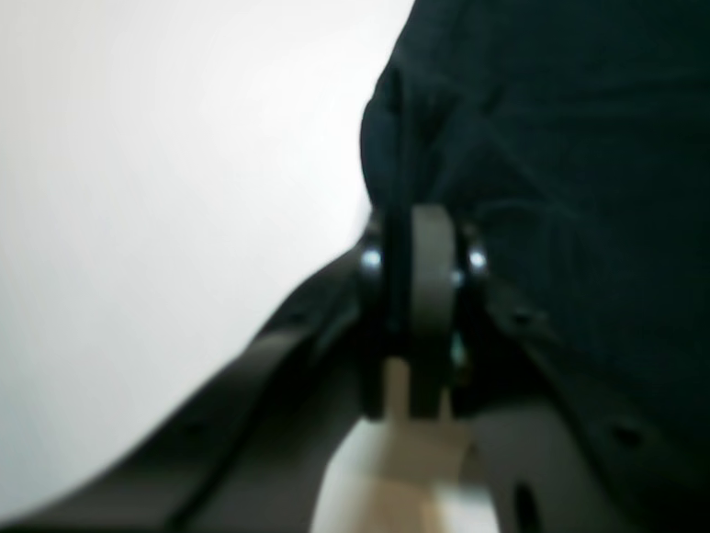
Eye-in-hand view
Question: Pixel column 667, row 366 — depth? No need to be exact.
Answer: 14 cm

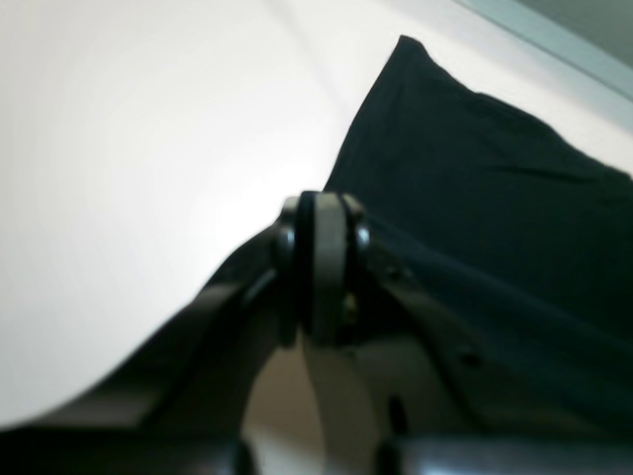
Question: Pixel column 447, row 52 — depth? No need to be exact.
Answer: 38 cm

